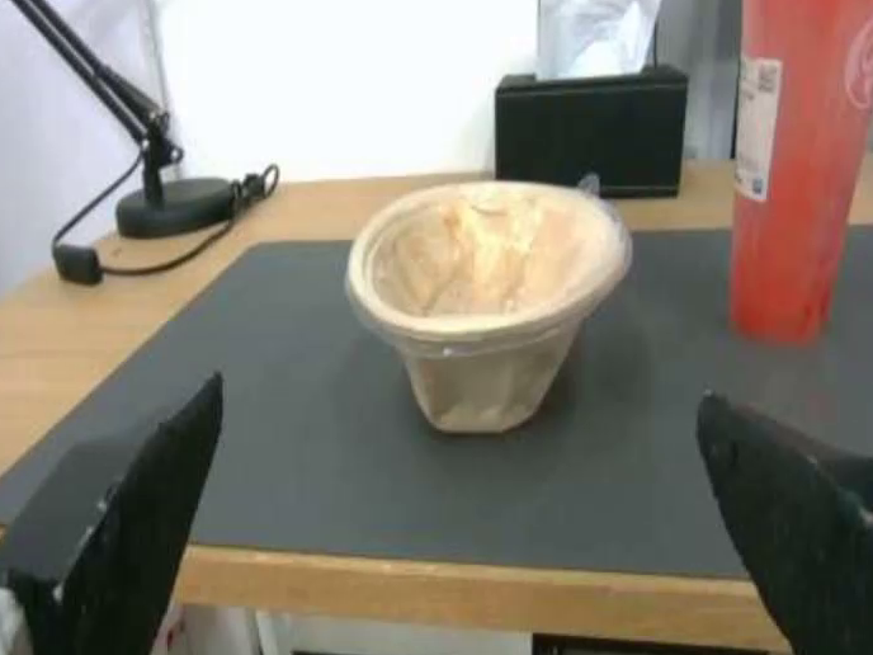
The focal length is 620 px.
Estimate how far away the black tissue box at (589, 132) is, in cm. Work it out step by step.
True size ≈ 19.1 cm
Opposite edges: (495, 132), (683, 132)
Size in pixels = 683 - 495 = 188 px
Depth = focal length × true size / size in pixels = 620 × 19.1 / 188 = 63.0 cm
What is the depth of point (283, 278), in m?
0.533
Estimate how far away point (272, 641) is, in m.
1.104
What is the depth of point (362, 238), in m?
0.352
